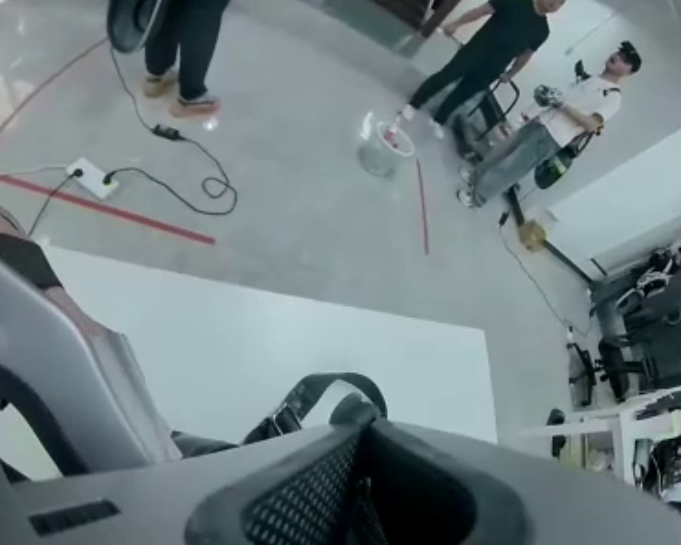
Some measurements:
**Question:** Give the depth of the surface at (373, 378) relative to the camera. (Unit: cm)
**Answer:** 32.1 cm

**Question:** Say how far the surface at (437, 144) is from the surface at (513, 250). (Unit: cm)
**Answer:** 123.8 cm

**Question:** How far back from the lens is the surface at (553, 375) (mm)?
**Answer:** 1892 mm

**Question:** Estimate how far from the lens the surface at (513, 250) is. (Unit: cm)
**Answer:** 231.9 cm

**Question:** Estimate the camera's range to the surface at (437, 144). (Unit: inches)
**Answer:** 94.5 in

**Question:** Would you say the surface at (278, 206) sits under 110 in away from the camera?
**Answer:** yep

